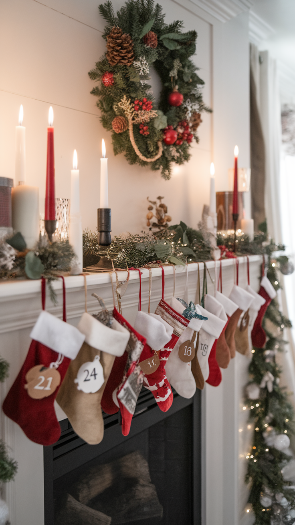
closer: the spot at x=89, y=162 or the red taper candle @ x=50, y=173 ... the red taper candle @ x=50, y=173
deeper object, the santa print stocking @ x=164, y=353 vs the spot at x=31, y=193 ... the santa print stocking @ x=164, y=353
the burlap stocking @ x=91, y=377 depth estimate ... 1.1 metres
